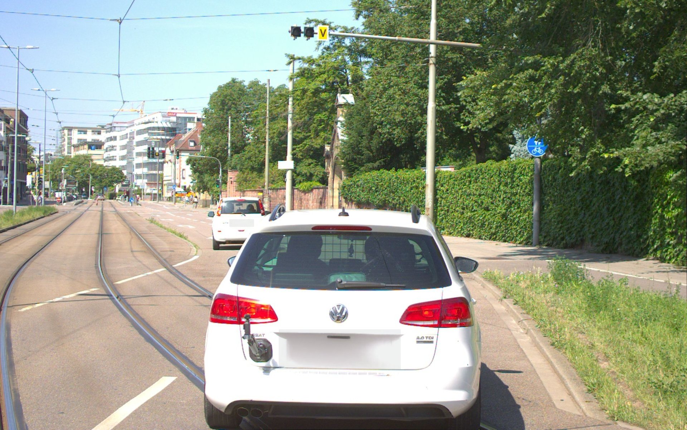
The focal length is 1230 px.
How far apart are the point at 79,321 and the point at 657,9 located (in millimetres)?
11576

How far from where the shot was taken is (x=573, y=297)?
17.9m

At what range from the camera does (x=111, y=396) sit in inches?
381

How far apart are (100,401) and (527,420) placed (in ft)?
10.7

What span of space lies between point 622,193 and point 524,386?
20399 millimetres

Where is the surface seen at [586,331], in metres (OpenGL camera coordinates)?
(2.86, -1.40, -14.30)

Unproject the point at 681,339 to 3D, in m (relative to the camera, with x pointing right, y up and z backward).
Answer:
(3.45, -1.30, -12.43)

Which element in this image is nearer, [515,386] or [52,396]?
[52,396]

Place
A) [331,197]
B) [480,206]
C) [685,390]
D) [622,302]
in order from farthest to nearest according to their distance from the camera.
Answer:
1. [331,197]
2. [480,206]
3. [622,302]
4. [685,390]

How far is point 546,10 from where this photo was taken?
80.5 feet

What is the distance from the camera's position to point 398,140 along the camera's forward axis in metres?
57.9

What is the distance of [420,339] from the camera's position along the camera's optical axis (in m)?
6.63

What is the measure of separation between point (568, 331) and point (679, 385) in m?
3.72

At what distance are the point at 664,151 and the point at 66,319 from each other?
14.4 m

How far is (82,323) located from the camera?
15.0m

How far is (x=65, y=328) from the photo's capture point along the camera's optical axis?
14.4 meters

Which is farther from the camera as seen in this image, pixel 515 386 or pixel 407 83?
pixel 407 83

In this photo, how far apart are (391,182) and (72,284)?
32.5 m

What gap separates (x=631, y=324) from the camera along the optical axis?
45.6 ft

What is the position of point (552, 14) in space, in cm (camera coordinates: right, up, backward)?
(423, 389, -2448)

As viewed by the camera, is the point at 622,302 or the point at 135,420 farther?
the point at 622,302

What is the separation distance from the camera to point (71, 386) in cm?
1011

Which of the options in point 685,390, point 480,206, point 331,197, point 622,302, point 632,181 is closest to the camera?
point 685,390
